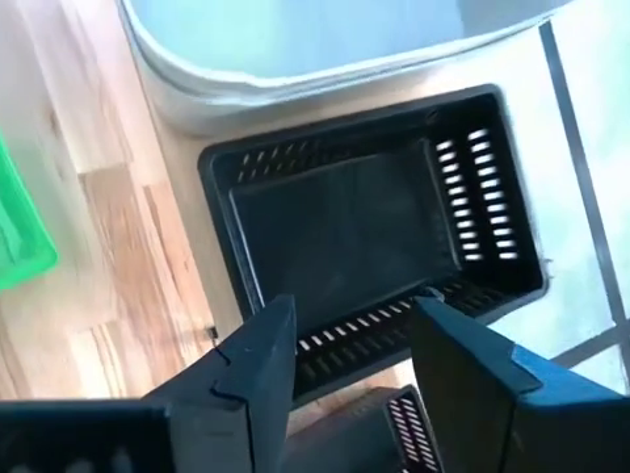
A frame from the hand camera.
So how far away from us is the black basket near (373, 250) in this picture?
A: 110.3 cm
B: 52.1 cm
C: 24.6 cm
C

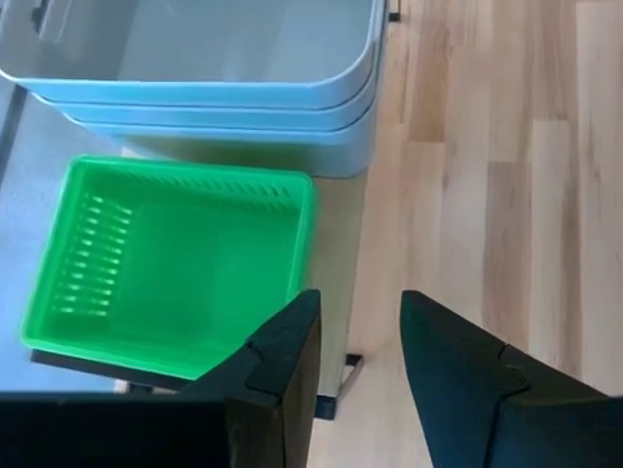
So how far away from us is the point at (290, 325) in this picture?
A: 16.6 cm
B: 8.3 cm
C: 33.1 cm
B

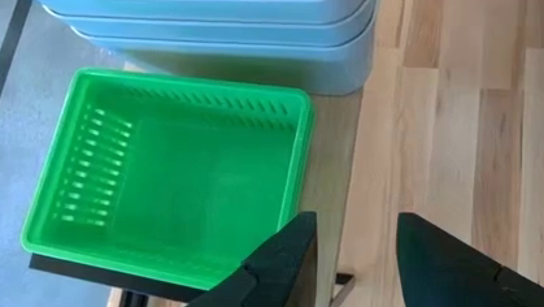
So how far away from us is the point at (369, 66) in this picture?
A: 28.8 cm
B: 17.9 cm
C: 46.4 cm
A

